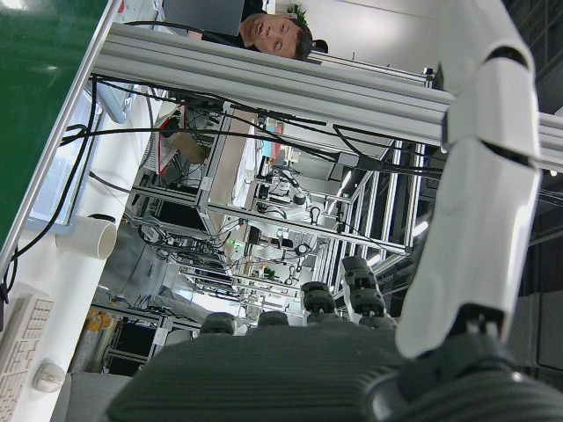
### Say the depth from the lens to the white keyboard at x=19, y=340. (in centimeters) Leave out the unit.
75.2

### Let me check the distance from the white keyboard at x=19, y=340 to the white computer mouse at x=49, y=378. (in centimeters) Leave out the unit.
19.6

